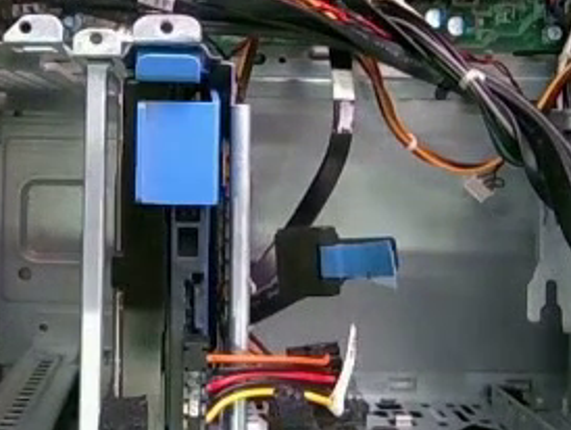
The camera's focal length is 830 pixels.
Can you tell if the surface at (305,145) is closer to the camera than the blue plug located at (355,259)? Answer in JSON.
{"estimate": false}
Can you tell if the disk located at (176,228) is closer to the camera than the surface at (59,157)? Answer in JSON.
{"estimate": true}
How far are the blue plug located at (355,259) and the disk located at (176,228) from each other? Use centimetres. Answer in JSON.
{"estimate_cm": 6.2}
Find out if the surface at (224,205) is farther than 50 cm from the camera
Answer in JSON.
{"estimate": false}
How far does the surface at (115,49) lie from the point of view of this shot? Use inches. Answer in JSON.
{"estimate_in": 7.9}
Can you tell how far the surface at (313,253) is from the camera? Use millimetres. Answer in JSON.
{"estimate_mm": 177}
